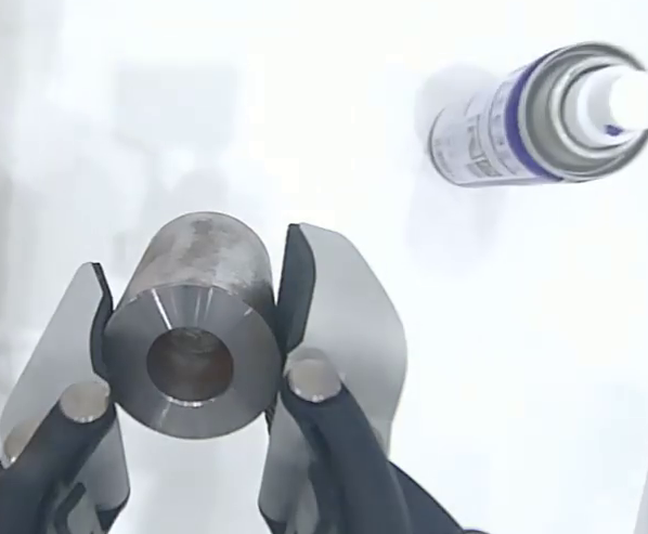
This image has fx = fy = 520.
The spray can at <517, 130> is at a depth of 19.3 centimetres.
The depth of the short steel cylinder at <193, 349> is 10.6 centimetres.
The 3D distance between the spray can at <517, 130> and point <540, 96> comes to 1.3 centimetres.
Along the depth axis, point <611, 294> lies beyond point <112, 38> by 4.8 centimetres.
The depth gap between point <129, 356> and the farther point <214, 203> is 16.9 centimetres.
Measured point to point, point <129, 356> and the short steel cylinder at <193, 349> are 1.3 centimetres apart.
